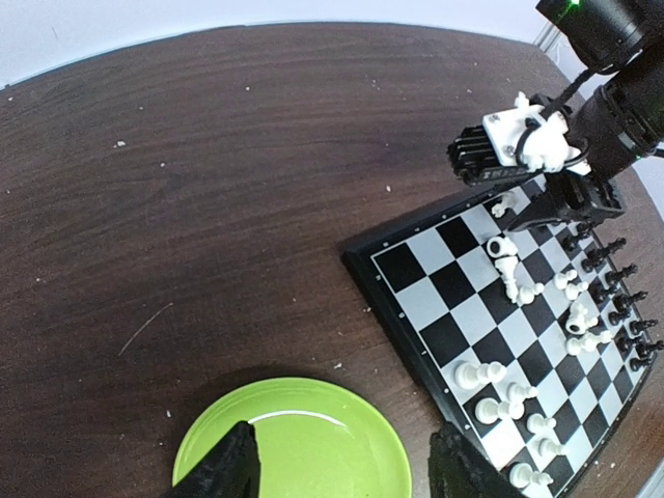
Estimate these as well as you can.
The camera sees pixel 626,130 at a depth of 16 cm.
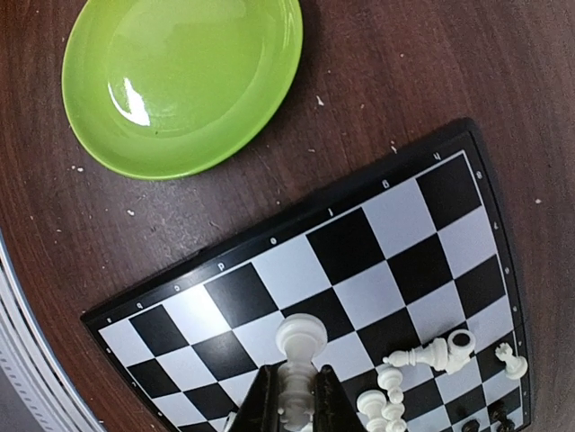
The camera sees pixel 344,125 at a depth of 16 cm.
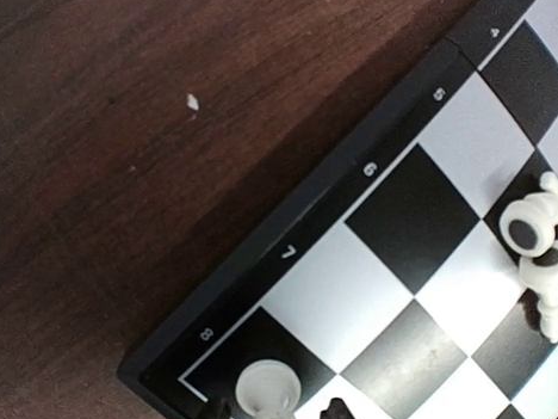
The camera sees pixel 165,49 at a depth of 11 cm.
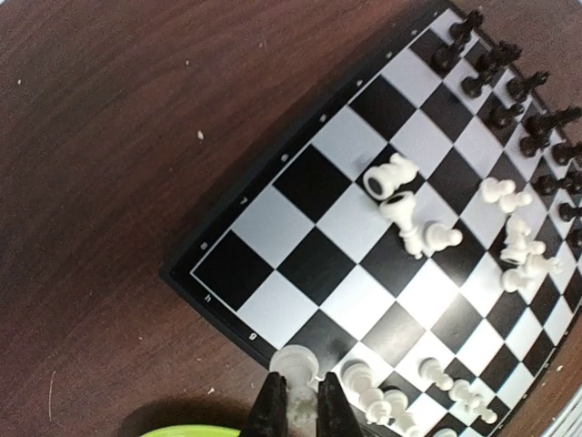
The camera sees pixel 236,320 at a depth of 16 cm.
